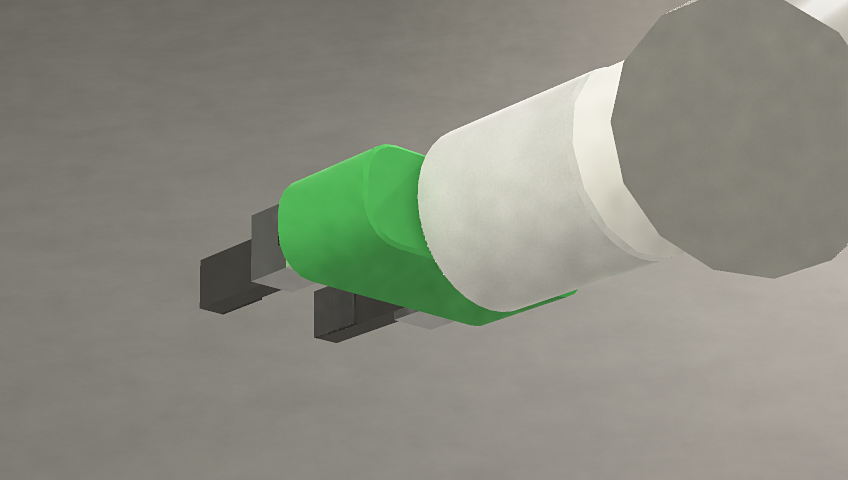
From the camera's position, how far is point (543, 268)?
768 millimetres

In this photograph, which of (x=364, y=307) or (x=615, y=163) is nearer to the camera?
(x=615, y=163)

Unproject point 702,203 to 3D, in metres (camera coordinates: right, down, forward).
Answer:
(0.088, -0.012, 0.690)

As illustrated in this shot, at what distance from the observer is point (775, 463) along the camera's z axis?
131.5cm

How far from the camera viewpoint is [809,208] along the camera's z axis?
67.2cm

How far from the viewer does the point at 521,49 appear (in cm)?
234.4

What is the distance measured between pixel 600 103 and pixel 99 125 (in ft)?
4.691

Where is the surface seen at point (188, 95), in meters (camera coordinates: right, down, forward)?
(-0.239, -0.146, 2.212)

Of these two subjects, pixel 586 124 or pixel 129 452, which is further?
pixel 129 452

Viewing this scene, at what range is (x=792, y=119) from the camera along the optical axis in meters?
0.666

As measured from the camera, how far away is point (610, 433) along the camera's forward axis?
1367 millimetres

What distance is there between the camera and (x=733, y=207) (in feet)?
2.247

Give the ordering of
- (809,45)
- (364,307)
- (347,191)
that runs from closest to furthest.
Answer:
(809,45)
(347,191)
(364,307)

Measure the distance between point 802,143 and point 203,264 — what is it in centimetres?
29.7

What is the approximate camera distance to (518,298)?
0.791 meters

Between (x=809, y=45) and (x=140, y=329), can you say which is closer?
(x=809, y=45)

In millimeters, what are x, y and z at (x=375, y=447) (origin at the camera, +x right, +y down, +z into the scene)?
(-30, 129, 1361)

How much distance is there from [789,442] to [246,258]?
22.84 inches

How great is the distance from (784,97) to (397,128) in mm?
1406

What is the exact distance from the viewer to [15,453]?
1.373 meters

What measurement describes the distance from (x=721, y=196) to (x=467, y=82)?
5.054 feet

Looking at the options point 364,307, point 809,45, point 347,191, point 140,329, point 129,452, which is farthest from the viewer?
point 140,329

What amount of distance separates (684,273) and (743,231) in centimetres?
96.5
